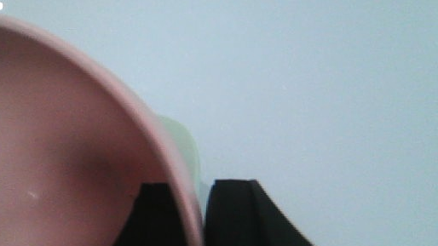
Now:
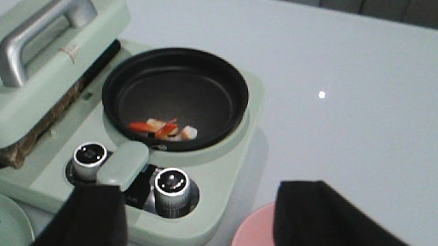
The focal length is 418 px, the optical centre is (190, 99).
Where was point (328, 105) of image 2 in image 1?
[301, 112]
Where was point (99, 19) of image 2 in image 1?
out of view
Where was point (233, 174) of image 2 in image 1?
out of view
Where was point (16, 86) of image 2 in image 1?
out of view
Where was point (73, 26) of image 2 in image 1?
out of view
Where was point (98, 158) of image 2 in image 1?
out of view
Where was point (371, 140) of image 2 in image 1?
[379, 163]
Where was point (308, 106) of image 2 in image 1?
[272, 123]
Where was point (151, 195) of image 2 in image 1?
out of view
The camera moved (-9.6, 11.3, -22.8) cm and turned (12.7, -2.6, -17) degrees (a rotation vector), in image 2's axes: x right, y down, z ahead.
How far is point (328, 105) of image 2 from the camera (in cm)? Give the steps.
In image 1: (301, 112)
Lens distortion: small
With the camera's turn undone = (301, 112) rotated by (-12.7, 2.6, 17) degrees = (303, 244)
Disparity in y = 244 − 105 = 139 px
Pixels from centre = 244 − 99 = 145 px
Depth = (focal length × move down − pixels from centre × move ahead) / disparity = (418 × 11.3 − 145 × (-22.8)) / 139 = (4723.4 − (-3306)) / 139 = 8029.4 / 139 = 57.8 cm
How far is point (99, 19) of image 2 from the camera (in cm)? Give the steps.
In image 1: out of view, so can't triangulate
Estimated depth ≈ 47.7 cm
